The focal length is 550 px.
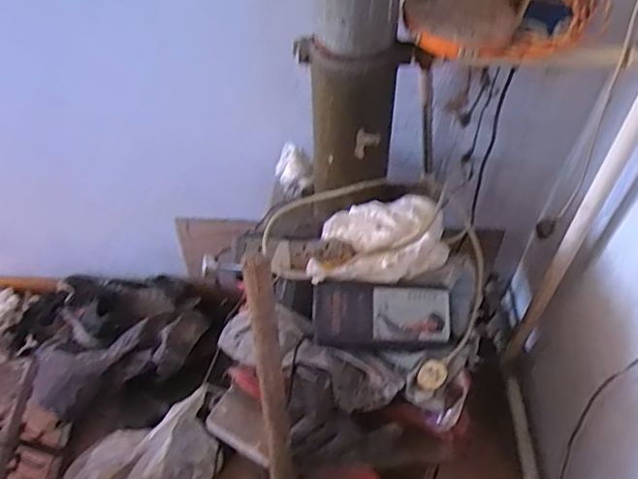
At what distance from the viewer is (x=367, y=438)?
0.85 metres

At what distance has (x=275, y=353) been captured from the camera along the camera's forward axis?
723 mm

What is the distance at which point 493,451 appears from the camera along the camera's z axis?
1428mm

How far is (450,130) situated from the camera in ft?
3.75

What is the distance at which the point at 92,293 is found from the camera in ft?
4.97

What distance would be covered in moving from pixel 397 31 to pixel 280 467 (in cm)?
67.5

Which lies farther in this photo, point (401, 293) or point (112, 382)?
point (112, 382)

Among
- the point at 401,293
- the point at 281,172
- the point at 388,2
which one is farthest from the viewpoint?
the point at 281,172

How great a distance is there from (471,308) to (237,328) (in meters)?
0.40

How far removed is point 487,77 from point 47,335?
4.228ft

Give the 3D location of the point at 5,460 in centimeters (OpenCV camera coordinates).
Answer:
(-64.5, 45.4, 112.5)

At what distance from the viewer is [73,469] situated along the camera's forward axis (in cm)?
130.1

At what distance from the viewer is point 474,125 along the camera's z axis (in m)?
1.11

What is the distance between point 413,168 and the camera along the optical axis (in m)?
1.17

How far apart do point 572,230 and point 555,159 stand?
0.832 feet

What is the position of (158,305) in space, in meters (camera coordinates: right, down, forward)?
(-0.453, 0.187, 1.543)

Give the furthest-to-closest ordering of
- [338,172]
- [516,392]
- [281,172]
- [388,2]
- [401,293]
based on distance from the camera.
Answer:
[516,392] > [281,172] > [338,172] > [401,293] > [388,2]

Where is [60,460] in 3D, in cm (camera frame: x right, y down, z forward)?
(-66.8, 57.1, 141.5)

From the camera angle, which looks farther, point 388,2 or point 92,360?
point 92,360

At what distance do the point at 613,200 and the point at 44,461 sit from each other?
142.5cm

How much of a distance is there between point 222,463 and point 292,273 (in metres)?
0.71

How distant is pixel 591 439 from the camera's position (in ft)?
3.44

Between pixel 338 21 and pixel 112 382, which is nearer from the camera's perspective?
pixel 338 21
